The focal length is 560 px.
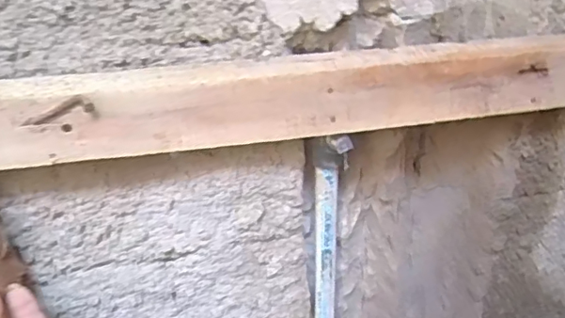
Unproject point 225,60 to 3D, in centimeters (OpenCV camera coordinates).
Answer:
(-4.5, -7.9, 46.0)

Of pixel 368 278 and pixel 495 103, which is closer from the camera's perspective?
pixel 495 103

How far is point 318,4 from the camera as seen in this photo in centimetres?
45.1

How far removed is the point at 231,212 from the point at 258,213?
0.98 inches

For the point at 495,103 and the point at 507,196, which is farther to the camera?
the point at 507,196

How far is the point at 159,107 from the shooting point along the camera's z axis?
435 millimetres

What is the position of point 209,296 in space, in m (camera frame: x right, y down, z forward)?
(-0.071, 0.138, 0.583)

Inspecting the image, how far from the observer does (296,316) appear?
2.027 ft

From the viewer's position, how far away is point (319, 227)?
22.48 inches

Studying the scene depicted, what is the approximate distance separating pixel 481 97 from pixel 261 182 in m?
0.21

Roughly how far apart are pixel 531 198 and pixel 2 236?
502 mm

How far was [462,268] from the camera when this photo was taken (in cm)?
66.8

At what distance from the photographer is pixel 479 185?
1.963 feet

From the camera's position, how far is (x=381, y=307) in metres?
0.68

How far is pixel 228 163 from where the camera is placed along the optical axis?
50.5cm

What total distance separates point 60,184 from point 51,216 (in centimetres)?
3.3

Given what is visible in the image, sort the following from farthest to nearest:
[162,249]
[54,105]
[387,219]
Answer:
[387,219] → [162,249] → [54,105]

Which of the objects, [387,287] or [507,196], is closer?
[507,196]

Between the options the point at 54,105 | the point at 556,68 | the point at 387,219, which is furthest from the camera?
the point at 387,219

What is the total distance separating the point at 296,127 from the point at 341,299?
0.28 metres

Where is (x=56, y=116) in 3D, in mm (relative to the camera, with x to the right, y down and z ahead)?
(-158, -31, 427)

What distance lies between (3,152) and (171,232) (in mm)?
156

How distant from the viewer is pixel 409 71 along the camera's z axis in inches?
17.48
